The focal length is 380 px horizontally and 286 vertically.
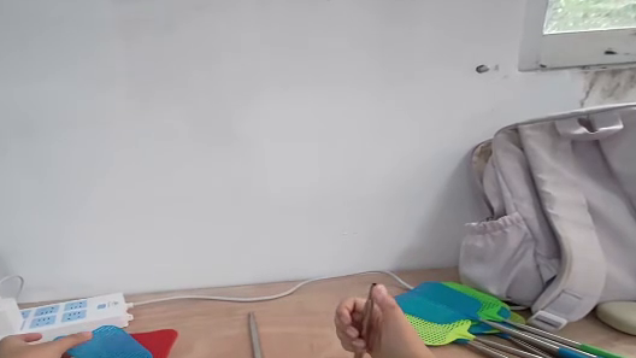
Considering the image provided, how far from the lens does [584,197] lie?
63.0 centimetres

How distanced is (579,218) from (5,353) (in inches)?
28.40

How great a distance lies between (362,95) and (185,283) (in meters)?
0.499

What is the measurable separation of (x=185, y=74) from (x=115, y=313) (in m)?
0.483

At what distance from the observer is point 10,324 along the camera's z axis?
1.390 ft

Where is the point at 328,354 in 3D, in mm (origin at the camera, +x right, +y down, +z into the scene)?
(15, 284, 439)

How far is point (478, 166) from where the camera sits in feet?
2.392

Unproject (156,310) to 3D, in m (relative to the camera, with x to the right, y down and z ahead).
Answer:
(-0.258, 0.275, 0.542)

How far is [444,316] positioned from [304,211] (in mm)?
295

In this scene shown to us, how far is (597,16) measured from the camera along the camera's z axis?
0.816 metres

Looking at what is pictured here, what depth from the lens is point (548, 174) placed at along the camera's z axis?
635 millimetres

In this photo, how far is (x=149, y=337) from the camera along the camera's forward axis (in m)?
0.457

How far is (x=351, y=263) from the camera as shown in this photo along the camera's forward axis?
69.1cm

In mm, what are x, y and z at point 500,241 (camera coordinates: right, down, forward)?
(249, 121, 587)

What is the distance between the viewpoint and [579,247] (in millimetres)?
553

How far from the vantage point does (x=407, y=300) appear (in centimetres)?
58.6

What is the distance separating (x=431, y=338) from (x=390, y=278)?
19.4 centimetres
